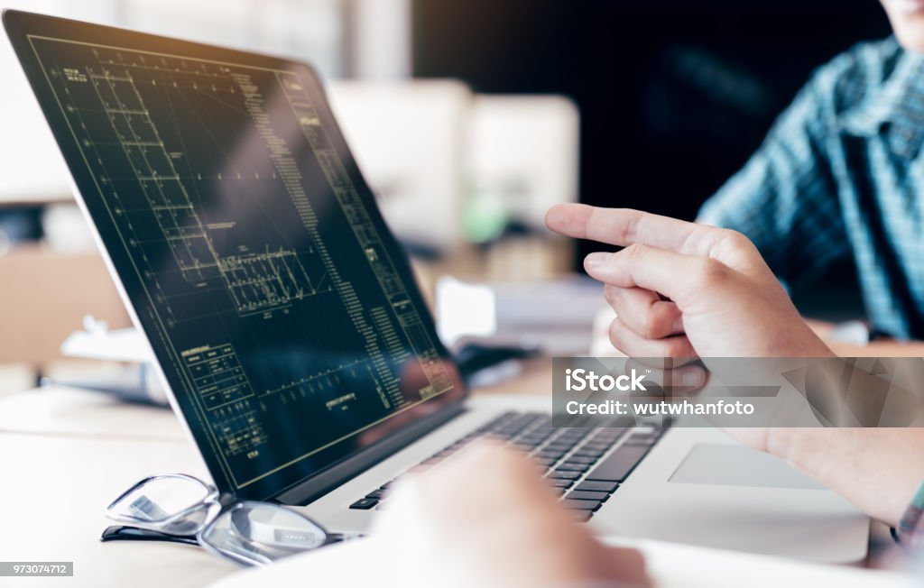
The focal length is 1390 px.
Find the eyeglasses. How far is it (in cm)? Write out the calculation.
Pixel: (210, 521)
Edges: (109, 505), (337, 540)
Apparent size = √((337 - 109)² + (540 - 505)²) = 231 px
True size ≈ 10.4 cm
Distance = focal length · true size / apparent size = 1390 · 10.4 / 231 = 62.6 cm
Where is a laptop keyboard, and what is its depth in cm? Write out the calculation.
Pixel: (559, 454)
Edges: (350, 506), (655, 442)
Apparent size = √((655 - 350)² + (506 - 442)²) = 312 px
True size ≈ 16.8 cm
Distance = focal length · true size / apparent size = 1390 · 16.8 / 312 = 74.8 cm
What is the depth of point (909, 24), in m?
1.060
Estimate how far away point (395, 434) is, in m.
0.765
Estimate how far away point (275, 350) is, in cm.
69.8
